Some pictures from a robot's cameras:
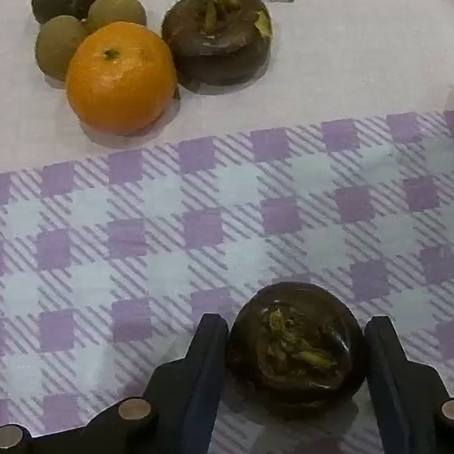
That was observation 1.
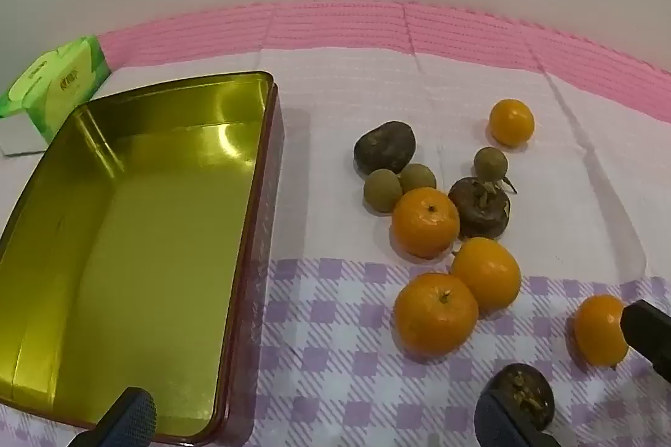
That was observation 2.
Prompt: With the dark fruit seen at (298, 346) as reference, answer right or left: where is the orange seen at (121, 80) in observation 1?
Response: left

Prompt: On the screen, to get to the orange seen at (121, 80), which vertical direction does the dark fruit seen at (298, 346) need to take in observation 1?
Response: up

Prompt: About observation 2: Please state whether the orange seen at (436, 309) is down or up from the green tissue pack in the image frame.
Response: down

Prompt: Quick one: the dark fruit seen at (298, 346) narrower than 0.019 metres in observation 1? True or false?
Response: false

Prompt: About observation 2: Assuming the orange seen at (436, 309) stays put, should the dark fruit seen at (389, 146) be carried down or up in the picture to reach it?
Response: down

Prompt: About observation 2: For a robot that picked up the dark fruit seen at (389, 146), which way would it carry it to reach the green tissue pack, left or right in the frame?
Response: left

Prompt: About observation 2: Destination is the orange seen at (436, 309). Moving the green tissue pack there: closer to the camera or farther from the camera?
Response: closer

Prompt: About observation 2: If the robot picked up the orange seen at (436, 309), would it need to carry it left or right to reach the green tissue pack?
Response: left

